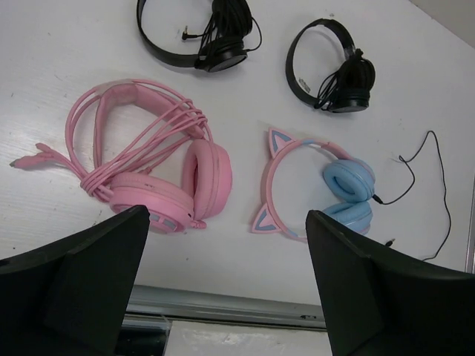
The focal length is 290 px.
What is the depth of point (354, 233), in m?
0.104
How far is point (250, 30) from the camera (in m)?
0.442
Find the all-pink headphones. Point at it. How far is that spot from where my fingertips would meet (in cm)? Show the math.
Where the fingertips would meet: pixel (225, 213), depth ≈ 14.9 cm
All-pink headphones: pixel (177, 208), depth ≈ 32.8 cm
Forward = object depth − fingertip depth = 32.8 − 14.9 = 17.9 cm
Right of the fingertips ≈ -6.2 cm
Down from the fingertips ≈ 1.4 cm
Distance = √(forward² + right² + down²) = √(17.9² + (-6.2)² + 1.4²) = 19.0 cm
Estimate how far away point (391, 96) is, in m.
0.624
